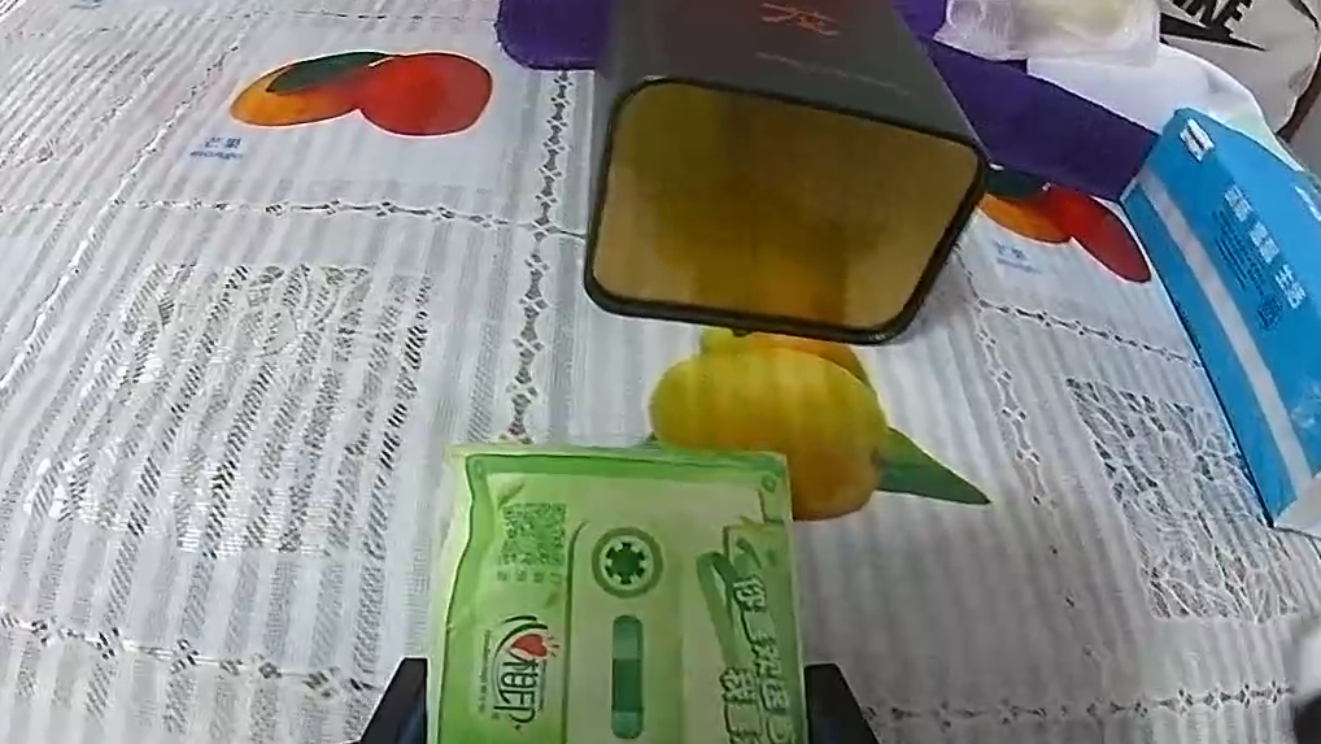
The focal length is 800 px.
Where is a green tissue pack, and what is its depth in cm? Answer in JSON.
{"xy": [622, 708], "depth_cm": 10.0}
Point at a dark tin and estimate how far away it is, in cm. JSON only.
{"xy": [777, 149], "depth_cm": 14.4}
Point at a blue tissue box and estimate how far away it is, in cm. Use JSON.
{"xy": [1284, 305], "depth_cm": 17.8}
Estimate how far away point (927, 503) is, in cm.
16.4
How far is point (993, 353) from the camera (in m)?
0.198
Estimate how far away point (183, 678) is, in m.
0.117
